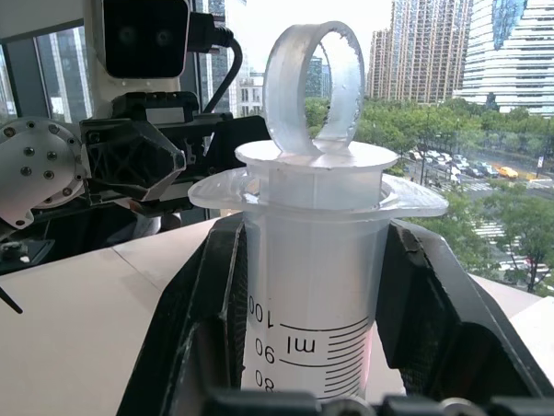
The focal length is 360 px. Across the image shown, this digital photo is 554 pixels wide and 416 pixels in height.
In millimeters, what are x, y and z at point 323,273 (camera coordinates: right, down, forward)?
(10, 15, 83)

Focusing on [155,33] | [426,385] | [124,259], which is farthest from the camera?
[124,259]

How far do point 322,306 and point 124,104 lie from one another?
0.146 metres

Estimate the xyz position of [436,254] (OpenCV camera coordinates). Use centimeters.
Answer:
(3.3, 1.0, 7.6)

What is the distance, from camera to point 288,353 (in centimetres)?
9.0

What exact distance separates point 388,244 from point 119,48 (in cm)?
16.4

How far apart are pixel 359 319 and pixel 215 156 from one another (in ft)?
0.438

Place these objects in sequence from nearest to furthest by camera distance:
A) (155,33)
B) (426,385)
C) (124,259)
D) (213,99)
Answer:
(426,385) < (155,33) < (213,99) < (124,259)

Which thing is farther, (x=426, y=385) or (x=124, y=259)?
(x=124, y=259)

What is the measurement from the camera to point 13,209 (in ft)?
0.733

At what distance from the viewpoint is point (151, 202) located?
186 millimetres

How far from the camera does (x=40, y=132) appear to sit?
8.89 inches

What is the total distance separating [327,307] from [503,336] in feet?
0.117

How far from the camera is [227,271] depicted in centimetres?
7.2

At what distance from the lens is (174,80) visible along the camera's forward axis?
0.202 meters

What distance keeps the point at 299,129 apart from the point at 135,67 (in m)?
0.145

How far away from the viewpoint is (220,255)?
78 millimetres

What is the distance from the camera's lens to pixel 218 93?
0.281m

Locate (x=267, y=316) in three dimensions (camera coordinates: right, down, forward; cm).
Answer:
(-0.2, 2.7, 9.0)

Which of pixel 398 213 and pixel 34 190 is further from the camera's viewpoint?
pixel 34 190

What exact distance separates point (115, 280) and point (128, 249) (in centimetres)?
11.8

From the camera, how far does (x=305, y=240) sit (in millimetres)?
81

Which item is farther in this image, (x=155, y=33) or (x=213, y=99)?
(x=213, y=99)
